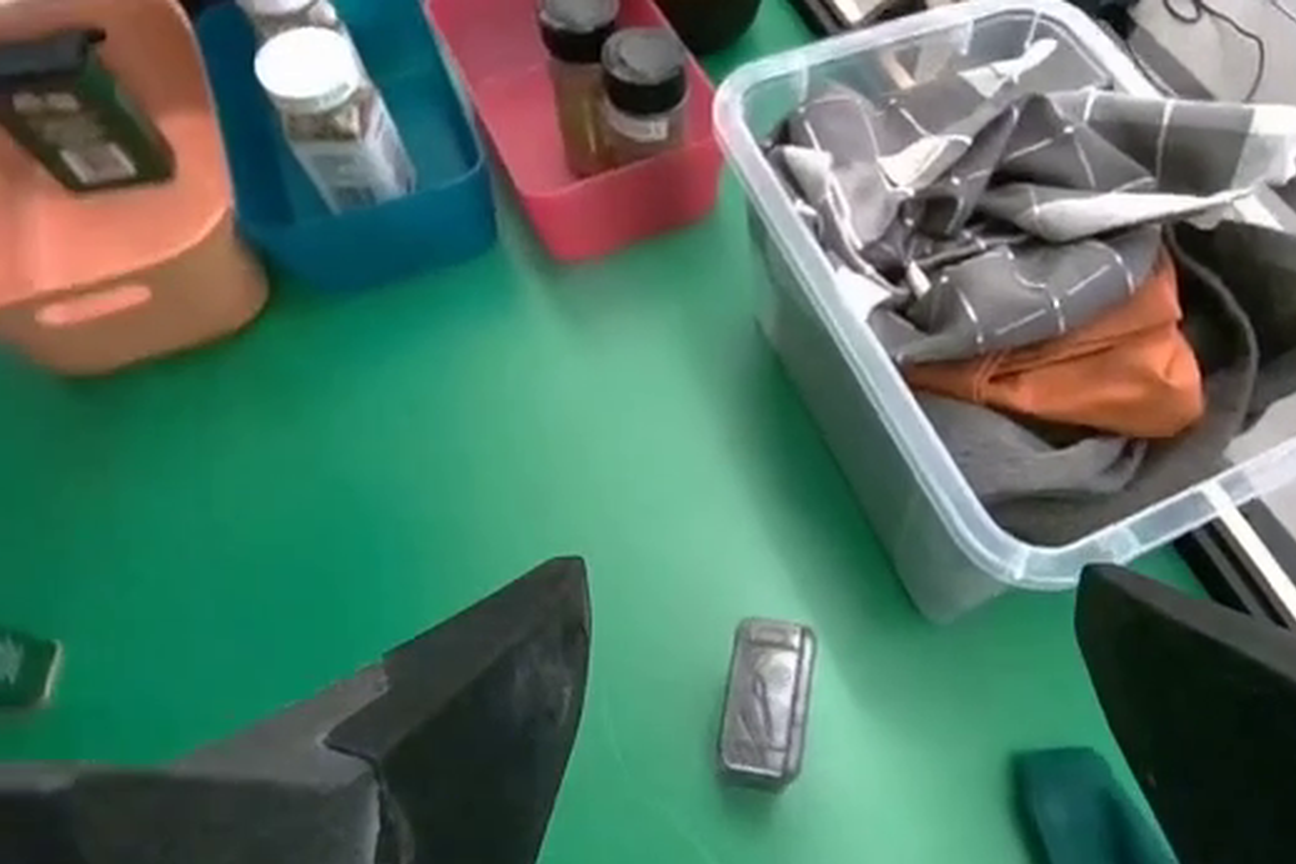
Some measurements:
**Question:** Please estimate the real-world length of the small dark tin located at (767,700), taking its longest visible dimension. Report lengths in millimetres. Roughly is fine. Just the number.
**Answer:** 60

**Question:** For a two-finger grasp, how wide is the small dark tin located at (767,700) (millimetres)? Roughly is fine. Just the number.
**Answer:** 31

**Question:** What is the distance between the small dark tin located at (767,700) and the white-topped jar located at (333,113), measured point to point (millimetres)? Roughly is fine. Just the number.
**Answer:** 358

